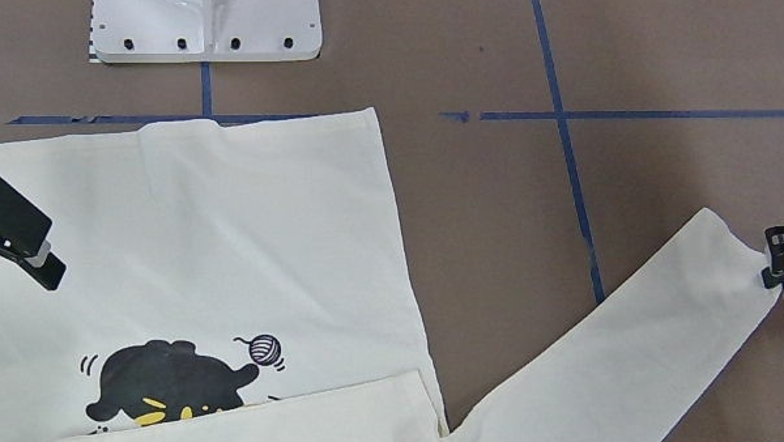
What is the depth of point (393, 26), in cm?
107.0
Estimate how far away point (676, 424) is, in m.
0.88
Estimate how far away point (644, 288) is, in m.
0.93
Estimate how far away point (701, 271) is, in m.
0.95
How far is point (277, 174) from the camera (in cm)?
96.2
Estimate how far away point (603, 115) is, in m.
1.03
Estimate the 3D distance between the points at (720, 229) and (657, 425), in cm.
24.7
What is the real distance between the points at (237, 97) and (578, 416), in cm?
50.5
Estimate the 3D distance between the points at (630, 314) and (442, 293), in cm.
19.2
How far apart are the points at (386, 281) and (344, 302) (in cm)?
5.0
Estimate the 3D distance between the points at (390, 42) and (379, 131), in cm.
13.6
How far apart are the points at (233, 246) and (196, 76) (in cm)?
23.1
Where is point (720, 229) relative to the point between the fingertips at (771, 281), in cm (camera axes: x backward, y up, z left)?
-2.0, 5.7, 4.3
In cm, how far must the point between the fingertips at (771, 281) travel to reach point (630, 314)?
16.3
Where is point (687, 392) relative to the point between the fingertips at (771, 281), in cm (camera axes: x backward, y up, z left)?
5.8, -11.3, 11.4
